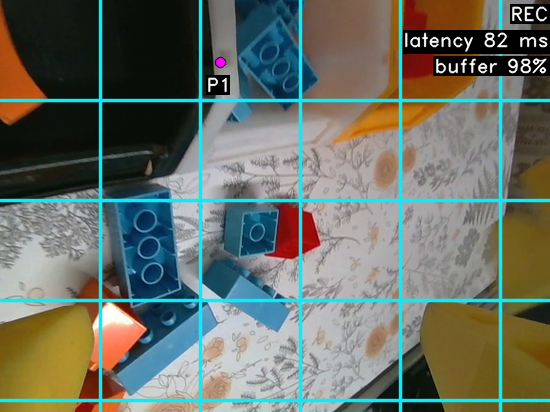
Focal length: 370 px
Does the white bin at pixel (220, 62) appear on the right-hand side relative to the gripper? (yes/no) no
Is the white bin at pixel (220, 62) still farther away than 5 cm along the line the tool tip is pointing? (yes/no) yes
